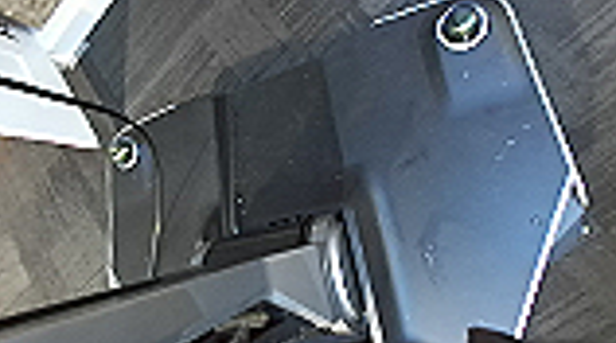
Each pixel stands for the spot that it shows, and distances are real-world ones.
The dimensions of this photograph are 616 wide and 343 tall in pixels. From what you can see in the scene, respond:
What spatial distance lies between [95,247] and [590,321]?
113.0 centimetres

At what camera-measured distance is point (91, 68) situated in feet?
3.245

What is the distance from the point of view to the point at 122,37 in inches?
37.59

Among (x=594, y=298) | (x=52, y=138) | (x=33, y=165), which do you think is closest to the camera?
(x=594, y=298)

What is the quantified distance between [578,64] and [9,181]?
1.550 metres

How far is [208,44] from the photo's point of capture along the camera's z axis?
2.816 feet

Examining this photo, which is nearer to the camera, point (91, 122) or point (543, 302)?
point (543, 302)

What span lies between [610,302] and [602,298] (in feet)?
0.037

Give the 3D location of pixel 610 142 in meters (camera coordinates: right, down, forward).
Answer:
(0.500, -0.048, 0.567)

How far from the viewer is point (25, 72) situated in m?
0.823

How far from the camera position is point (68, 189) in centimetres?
99.3

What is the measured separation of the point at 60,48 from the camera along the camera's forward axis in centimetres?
95.6

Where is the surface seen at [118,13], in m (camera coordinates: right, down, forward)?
(-0.539, -0.451, 0.966)

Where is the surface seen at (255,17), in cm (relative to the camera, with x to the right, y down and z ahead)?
(-12.5, -36.6, 81.4)

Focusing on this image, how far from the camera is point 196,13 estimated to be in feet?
2.861

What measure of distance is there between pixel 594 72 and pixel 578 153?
0.471 ft

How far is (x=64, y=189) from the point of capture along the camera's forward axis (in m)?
0.998

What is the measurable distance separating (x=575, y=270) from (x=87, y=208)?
114.8cm

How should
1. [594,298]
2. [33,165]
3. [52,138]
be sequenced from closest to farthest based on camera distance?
[594,298] < [52,138] < [33,165]

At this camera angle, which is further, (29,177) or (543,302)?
(29,177)

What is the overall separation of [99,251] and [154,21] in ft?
2.143

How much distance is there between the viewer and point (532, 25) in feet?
2.071

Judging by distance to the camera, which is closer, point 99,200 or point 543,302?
point 543,302
